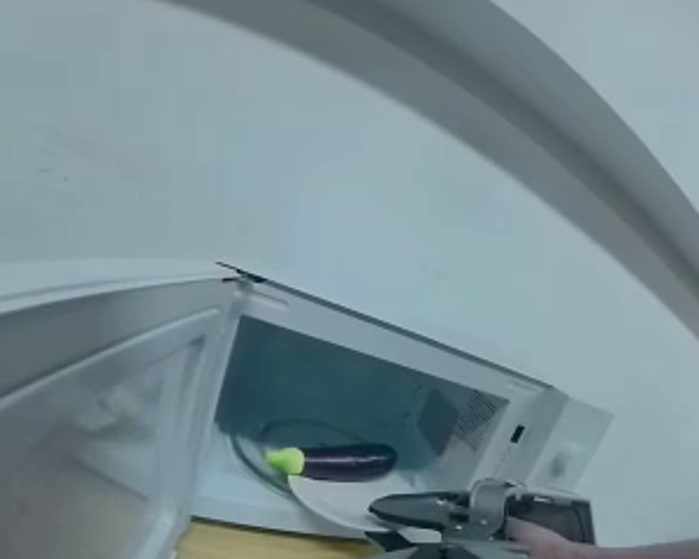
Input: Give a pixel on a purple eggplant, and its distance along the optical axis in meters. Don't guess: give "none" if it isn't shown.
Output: [333, 462], 0.367 m
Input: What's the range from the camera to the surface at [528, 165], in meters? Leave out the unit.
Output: 0.653
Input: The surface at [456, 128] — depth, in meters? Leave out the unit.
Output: 0.628
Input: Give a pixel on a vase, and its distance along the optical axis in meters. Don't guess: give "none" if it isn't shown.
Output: none
